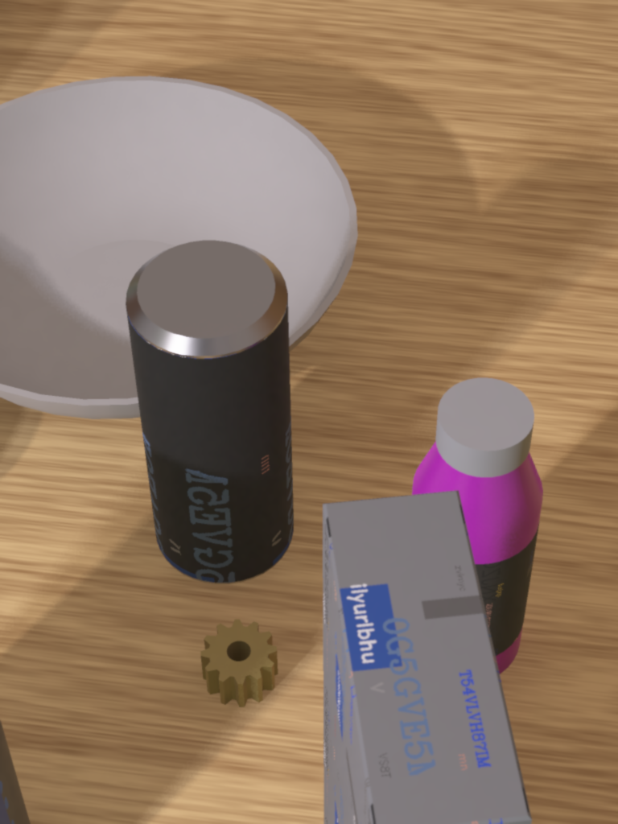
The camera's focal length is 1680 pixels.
(1) The can at (215, 407) and the bowl at (138, 201): which is further from the camera? Reply in plain English.
Solution: When the can at (215, 407) and the bowl at (138, 201) are compared by camera distance, the farther is the bowl.
(2) The gear at (239, 663) and the spot at (329, 207): which is further from the camera? Reply in plain English.
Solution: When the gear at (239, 663) and the spot at (329, 207) are compared by camera distance, the farther is the spot at (329, 207).
(3) The spot at (551, 293) and the spot at (273, 471): which is further from the camera? Reply in plain English.
Solution: When the spot at (551, 293) and the spot at (273, 471) are compared by camera distance, the farther is the spot at (551, 293).
(4) Would you say the spot at (478, 538) lies more than 72 cm from where the camera is? Yes or no?
Solution: No.
(5) what depth is the spot at (228, 307) at
[centimeters] Reply in plain English.
Solution: From where the picture was taken, the spot at (228, 307) is about 54.2 cm away.
